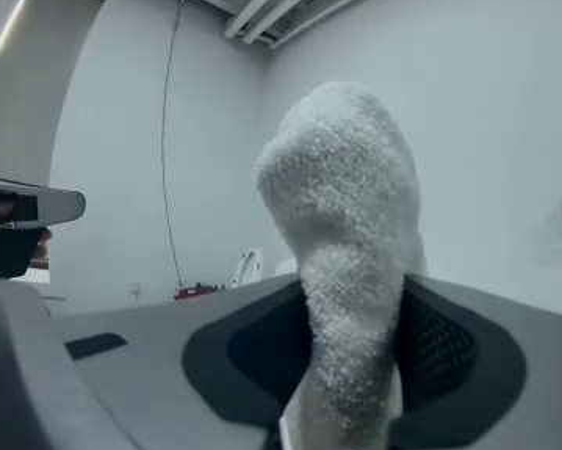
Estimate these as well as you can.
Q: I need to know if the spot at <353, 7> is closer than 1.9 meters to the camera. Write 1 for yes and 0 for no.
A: 1
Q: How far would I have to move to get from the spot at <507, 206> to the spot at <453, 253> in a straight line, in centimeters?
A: 29.6 centimeters
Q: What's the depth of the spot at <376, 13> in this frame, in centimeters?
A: 97.9 centimeters
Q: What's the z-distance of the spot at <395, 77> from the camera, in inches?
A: 37.2 inches
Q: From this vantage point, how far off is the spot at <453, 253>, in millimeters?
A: 821 millimeters
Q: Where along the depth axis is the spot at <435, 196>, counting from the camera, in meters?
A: 0.858 meters
